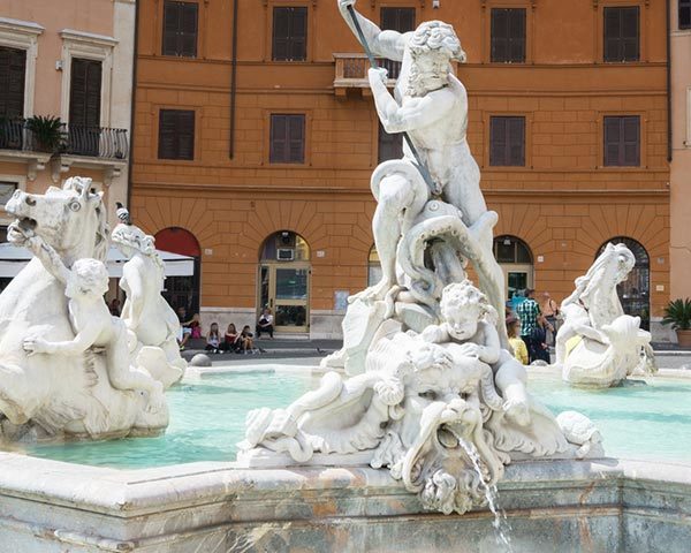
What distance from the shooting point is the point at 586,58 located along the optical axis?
27297mm

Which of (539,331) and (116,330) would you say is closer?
(116,330)

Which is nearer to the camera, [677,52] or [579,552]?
[579,552]

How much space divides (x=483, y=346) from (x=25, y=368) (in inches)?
69.3

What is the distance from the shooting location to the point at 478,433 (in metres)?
3.12

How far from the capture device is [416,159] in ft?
21.4

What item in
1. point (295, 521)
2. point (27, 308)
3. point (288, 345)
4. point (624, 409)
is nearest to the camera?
point (295, 521)

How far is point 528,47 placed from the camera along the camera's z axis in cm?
2744

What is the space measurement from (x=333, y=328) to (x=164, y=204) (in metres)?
6.01

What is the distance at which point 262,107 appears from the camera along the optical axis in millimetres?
27516

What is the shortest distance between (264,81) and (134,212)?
5.34 meters

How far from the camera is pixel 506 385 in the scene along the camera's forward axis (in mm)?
3273

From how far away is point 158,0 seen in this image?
27547mm

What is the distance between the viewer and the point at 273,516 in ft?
9.89

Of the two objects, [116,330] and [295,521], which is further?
[116,330]

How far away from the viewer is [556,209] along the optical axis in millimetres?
26969

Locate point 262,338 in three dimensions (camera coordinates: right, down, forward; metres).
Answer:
(-2.31, 1.70, 26.17)

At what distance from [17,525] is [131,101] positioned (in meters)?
25.3

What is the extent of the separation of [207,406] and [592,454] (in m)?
3.21

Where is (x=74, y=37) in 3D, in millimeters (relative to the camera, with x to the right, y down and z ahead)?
(-7512, -6619, 26219)

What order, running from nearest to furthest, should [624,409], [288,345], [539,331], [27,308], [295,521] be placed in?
[295,521] < [27,308] < [624,409] < [539,331] < [288,345]

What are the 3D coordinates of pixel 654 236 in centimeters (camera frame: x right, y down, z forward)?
(870, -112, 2664)

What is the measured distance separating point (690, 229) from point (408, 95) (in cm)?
2195
